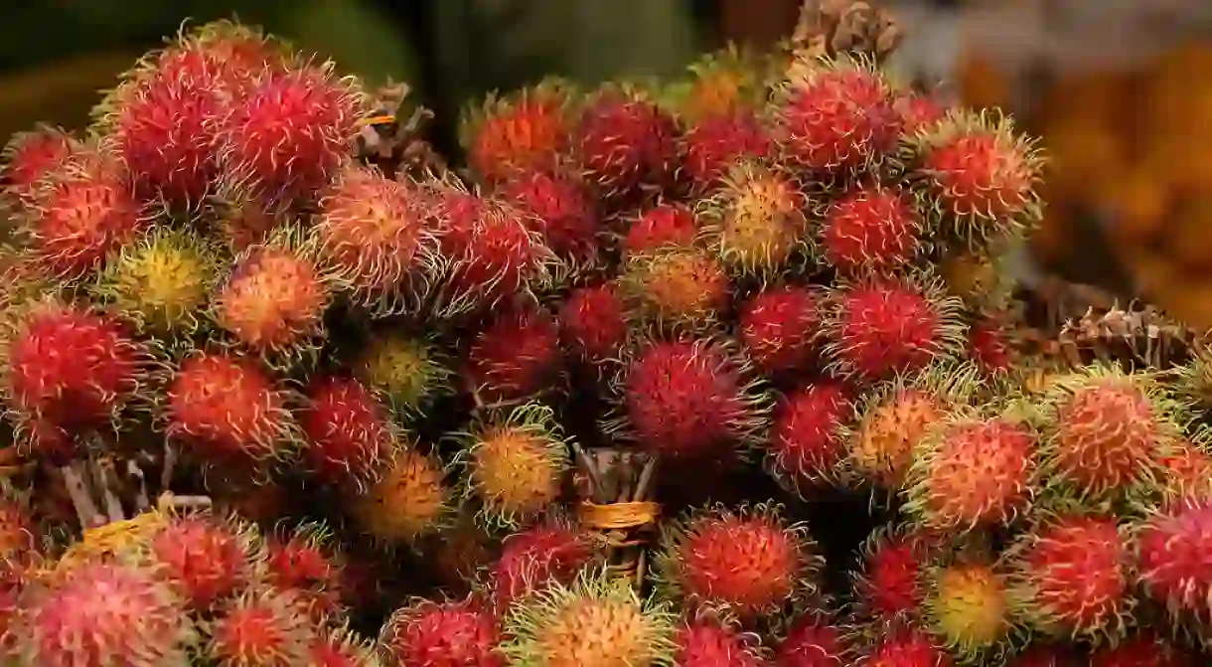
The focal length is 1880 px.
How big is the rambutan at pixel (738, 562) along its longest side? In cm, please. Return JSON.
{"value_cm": 5.8}

